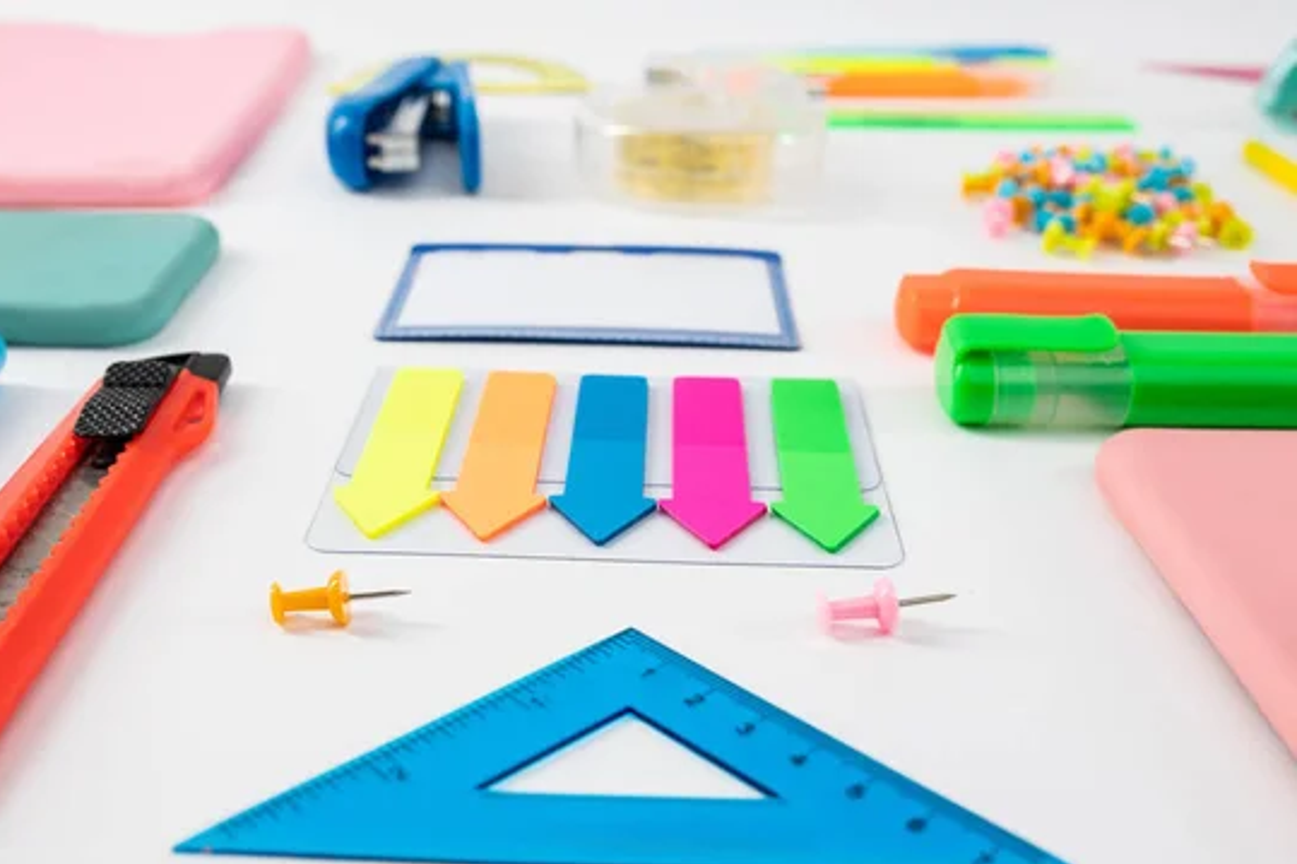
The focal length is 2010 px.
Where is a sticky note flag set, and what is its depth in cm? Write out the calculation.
Location: (609, 470)
Opposite edges: (340, 465), (879, 475)
Size in the image = sqrt((879 - 340)**2 + (475 - 465)**2) = 539 px
True size ~ 8.9 cm
Depth = focal length * true size / size in the image = 2010 * 8.9 / 539 = 33.2 cm
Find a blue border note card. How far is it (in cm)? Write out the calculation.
Location: (593, 297)
Opposite edges: (391, 297), (790, 302)
Size in the image = sqrt((790 - 391)**2 + (302 - 297)**2) = 399 px
True size ~ 7.8 cm
Depth = focal length * true size / size in the image = 2010 * 7.8 / 399 = 39.3 cm
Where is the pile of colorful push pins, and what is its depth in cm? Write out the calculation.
Location: (1105, 200)
Opposite edges: (963, 184), (1250, 227)
Size in the image = sqrt((1250 - 963)**2 + (227 - 184)**2) = 290 px
True size ~ 6.1 cm
Depth = focal length * true size / size in the image = 2010 * 6.1 / 290 = 42.3 cm
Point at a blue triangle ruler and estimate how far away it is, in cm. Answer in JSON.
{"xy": [631, 831], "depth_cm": 27.0}
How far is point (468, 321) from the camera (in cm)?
38.2
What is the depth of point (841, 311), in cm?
38.9
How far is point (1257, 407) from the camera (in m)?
0.340
